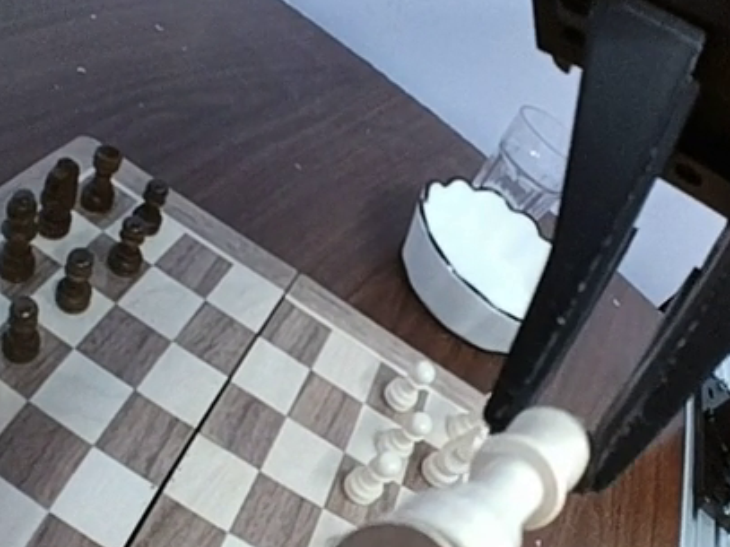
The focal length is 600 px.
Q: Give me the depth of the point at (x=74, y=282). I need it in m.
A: 0.223
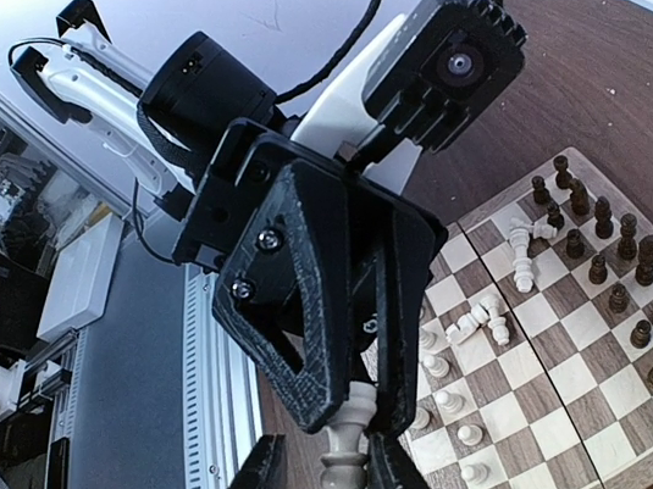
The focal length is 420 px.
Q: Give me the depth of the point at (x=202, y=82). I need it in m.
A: 0.187
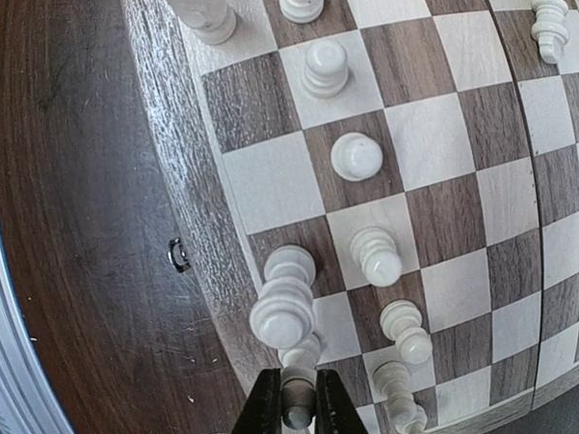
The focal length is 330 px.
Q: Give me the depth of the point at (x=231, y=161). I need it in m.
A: 0.114
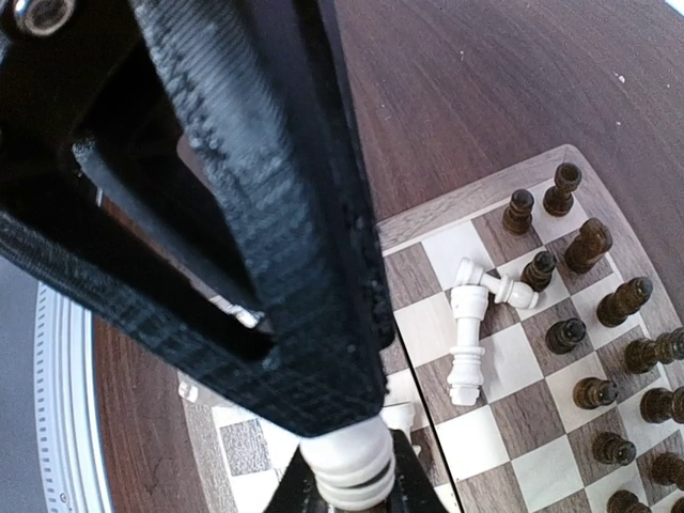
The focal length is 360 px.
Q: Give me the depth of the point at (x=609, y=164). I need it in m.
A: 0.198
